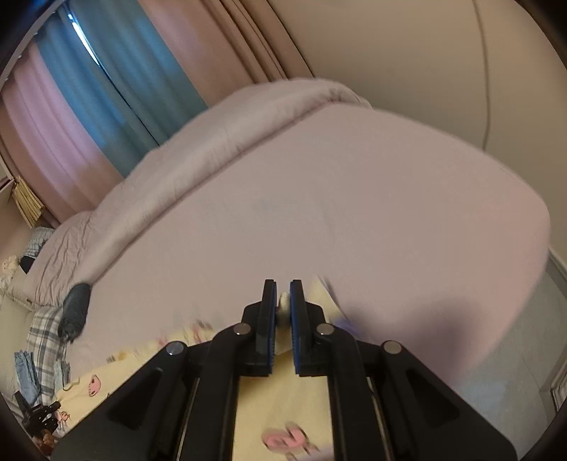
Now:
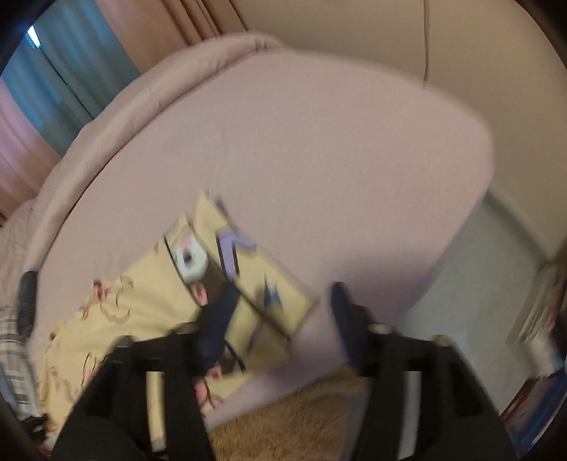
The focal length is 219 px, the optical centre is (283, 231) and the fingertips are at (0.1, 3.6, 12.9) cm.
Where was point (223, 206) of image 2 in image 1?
[333, 292]
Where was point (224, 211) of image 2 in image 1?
[334, 298]
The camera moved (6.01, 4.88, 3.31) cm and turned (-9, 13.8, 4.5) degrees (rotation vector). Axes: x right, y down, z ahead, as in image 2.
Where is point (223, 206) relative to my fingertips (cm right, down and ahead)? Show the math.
In image 1: (333, 292)
Lens distortion: small
Without the rotation = (333, 292) rotated by (9, -13.8, -4.5) degrees = (282, 253)
Parallax in x = 282 - 223 = 59 px
Pixels from centre = 282 - 283 = -1 px
Depth = (focal length * move right - pixels from centre * move ahead) / parallax = (219 * 6.01 - (-1) * 3.31) / 59 = (1316.19 - (-3.31)) / 59 = 1319.5 / 59 = 22.4 cm
Right of the camera ~ -6.4 cm
Down from the camera ~ -2.6 cm
Offset = (right, down, depth) - fingertips = (-6.4, -2.6, 22.4) - (0.1, 3.6, 12.9) = (-6.5, -6.2, 9.5) cm
If I closed now, would that point be between the fingertips? no
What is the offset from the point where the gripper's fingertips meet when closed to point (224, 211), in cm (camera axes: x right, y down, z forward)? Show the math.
In image 1: (334, 298)
Lens distortion: too large to triangulate
Depth by eye ~ 21.2 cm
Right of the camera ~ -5.9 cm
Down from the camera ~ -2.0 cm
Offset = (right, down, depth) - fingertips = (-5.9, -2.0, 21.2) - (0.1, 3.6, 12.9) = (-6.0, -5.6, 8.3) cm
If I closed now, would that point be between the fingertips? no
